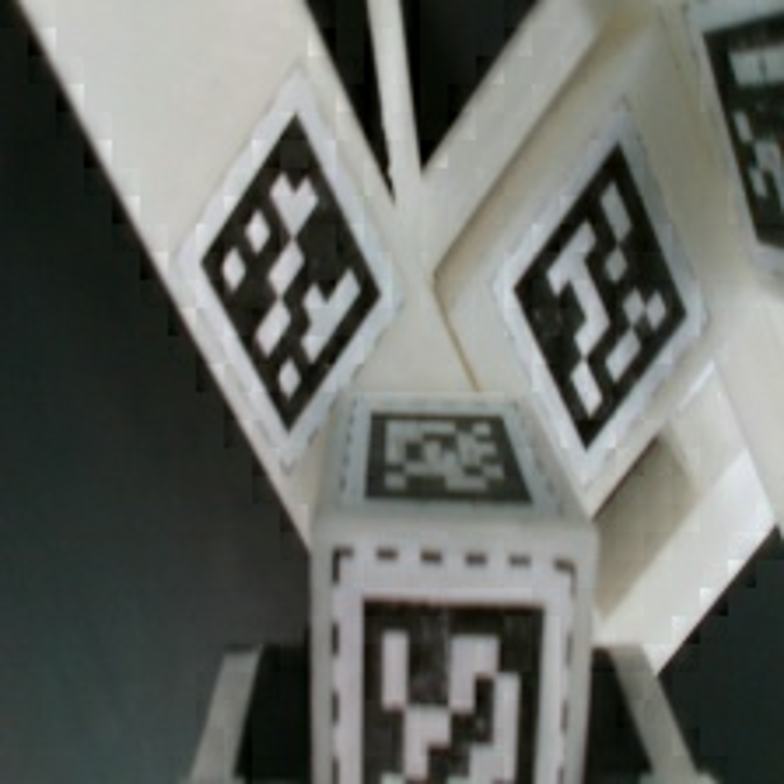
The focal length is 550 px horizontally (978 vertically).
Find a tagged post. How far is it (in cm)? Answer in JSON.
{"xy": [442, 561], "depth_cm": 5.7}
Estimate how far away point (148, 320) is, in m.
0.19
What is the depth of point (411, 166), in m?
0.09
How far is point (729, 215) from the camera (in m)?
0.09
